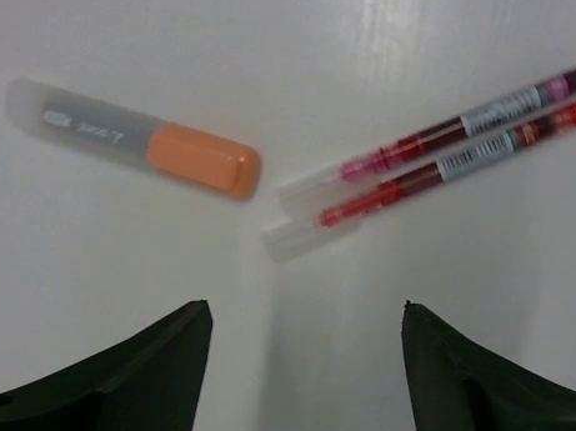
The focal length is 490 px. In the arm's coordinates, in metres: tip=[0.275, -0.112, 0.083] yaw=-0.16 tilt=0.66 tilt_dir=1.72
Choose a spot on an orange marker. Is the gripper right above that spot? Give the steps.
Orange marker: at (139, 139)
Where the gripper would land: (348, 256)
Error right in the image ~ -0.097 m
Error up in the image ~ 0.052 m
Image right, in the arm's axes = (cos(yaw), sin(yaw)) = (cos(-0.16), sin(-0.16)) = (0.987, -0.159)
Image up, in the arm's axes = (-sin(yaw), cos(yaw)) = (0.159, 0.987)
Move = error right * image right + error up * image up = -0.097 * (0.987, -0.159) + 0.052 * (0.159, 0.987) = (-0.087, 0.067) m
Target = tip + move = (0.275, -0.112) + (-0.087, 0.067) = (0.188, -0.045) m
Distance to move = sqrt((-0.087)**2 + 0.067**2) = 0.110 m
Lined up (within 0.02 m)? 0.110 >= 0.02, so no
